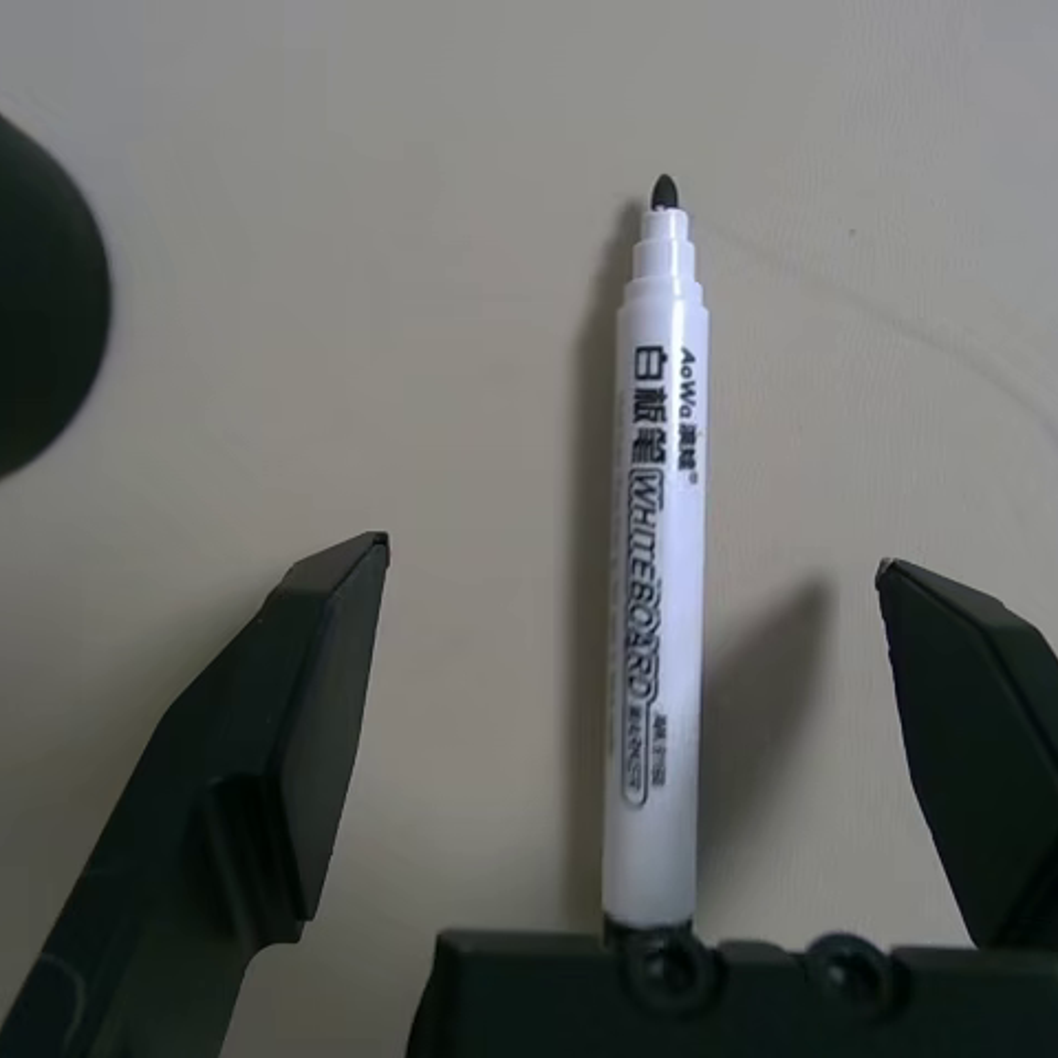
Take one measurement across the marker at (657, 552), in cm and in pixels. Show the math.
Actual span ≈ 1.3 cm
Endpoints: (614, 552), (705, 554)
Span in pixels = √((705 - 614)² + (554 - 552)²) = 91 px
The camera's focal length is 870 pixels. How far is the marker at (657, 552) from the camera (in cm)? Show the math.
Depth = focal length × actual span / span in pixels = 870 × 1.3 / 91 = 12.4 cm
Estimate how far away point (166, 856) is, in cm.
6.6
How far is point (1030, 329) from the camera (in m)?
0.140
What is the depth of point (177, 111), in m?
0.143
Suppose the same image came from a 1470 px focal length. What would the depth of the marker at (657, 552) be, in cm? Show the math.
Depth = focal length × actual span / span in pixels = 1470 × 1.3 / 91 = 21.0 cm
